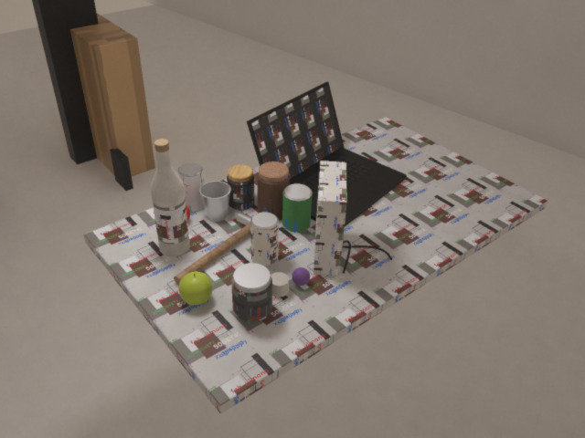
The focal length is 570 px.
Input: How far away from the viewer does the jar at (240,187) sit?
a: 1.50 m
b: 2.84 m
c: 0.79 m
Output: a
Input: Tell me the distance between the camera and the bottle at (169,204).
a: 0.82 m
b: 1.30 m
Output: b
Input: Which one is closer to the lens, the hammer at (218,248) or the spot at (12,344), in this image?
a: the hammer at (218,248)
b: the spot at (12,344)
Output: a
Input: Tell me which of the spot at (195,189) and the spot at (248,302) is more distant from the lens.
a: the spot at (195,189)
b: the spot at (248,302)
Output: a
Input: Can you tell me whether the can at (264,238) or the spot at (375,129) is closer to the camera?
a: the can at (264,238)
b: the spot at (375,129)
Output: a
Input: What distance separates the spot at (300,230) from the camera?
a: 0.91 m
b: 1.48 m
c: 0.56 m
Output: b
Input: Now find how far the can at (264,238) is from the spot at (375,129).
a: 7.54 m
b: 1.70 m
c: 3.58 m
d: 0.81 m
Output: d
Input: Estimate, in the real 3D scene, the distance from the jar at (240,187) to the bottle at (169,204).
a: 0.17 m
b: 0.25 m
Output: b
